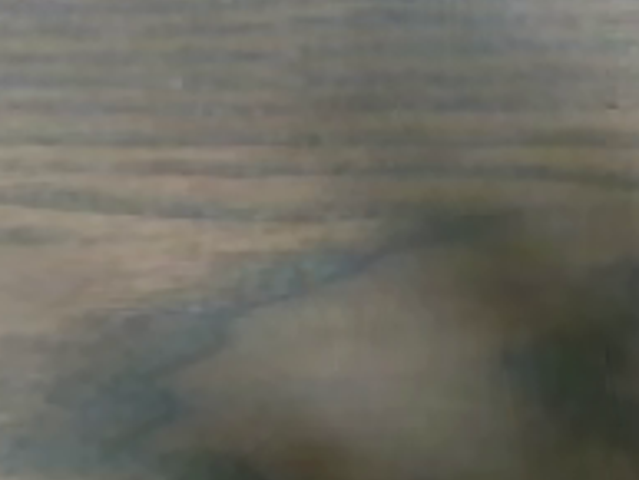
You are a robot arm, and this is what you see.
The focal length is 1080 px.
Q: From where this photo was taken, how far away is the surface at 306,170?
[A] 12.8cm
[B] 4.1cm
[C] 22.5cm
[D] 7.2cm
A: [C] 22.5cm
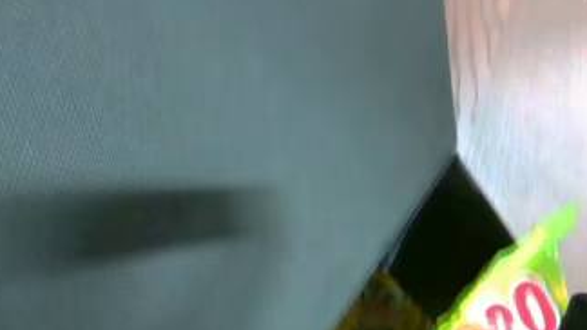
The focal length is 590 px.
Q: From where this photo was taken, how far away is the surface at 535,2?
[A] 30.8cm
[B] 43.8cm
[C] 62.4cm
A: [C] 62.4cm
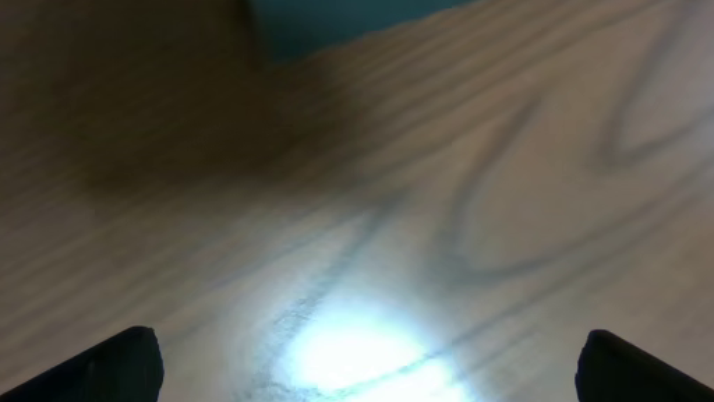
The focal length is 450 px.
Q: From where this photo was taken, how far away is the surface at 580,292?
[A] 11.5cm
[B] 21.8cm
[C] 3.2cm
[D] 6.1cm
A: [B] 21.8cm
